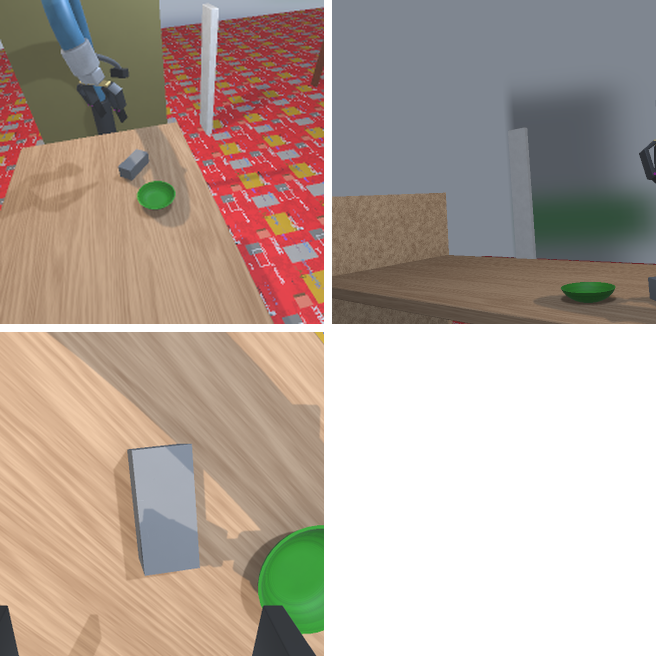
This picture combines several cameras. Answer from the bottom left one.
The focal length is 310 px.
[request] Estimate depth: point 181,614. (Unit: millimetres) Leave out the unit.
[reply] 301
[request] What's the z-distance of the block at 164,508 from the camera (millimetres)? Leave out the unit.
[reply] 239
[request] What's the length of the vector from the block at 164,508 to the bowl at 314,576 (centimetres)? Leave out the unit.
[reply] 17.9
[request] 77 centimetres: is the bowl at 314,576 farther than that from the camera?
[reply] no
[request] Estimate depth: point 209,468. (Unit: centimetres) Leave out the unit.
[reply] 28.3
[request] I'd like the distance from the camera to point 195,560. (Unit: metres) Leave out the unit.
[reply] 0.251
